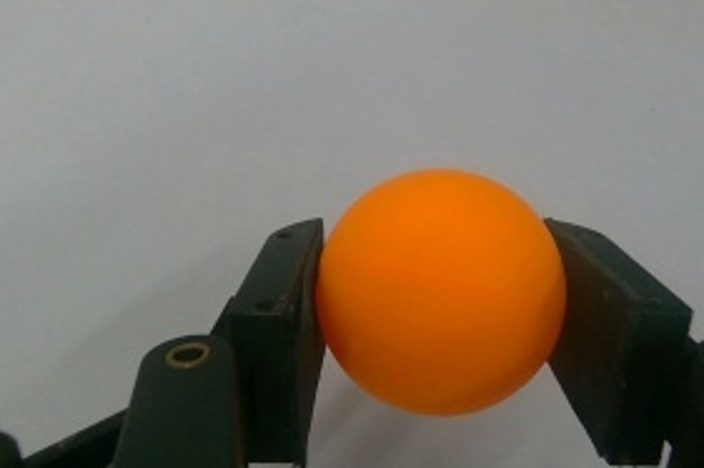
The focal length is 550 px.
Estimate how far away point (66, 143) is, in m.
0.166
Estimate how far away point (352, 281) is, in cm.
8.6
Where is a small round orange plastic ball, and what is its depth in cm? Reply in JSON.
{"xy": [439, 276], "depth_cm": 8.2}
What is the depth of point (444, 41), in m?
0.203
